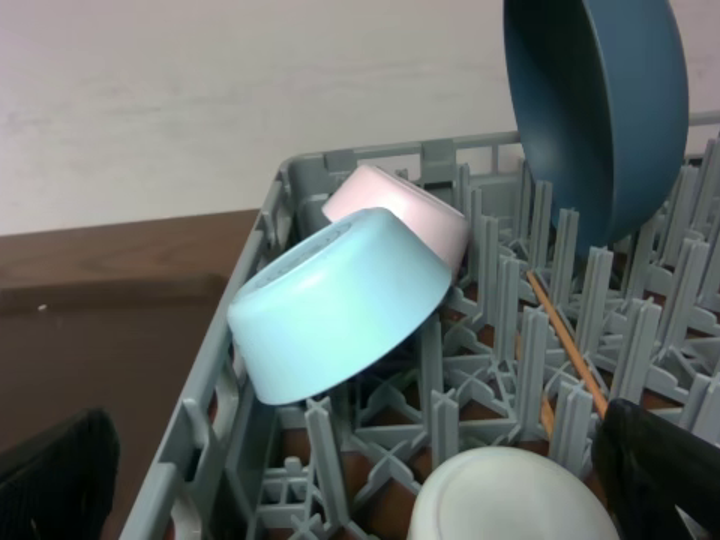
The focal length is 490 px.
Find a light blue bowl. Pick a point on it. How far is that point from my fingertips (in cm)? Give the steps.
Where the fingertips would meet: at (346, 446), depth ~ 9.5 cm
Light blue bowl: at (341, 299), depth ~ 20.6 cm
Forward = object depth - fingertip depth = 20.6 - 9.5 = 11.1 cm
Right of the fingertips ~ -0.3 cm
Down from the fingertips ~ -2.2 cm
Straight-line distance = sqrt(forward**2 + right**2 + down**2) = sqrt(11.1**2 + (-0.3)**2 + (-2.2)**2) = 11.3 cm
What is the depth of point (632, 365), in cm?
26.1
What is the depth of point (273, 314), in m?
0.211
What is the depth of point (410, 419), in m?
0.295
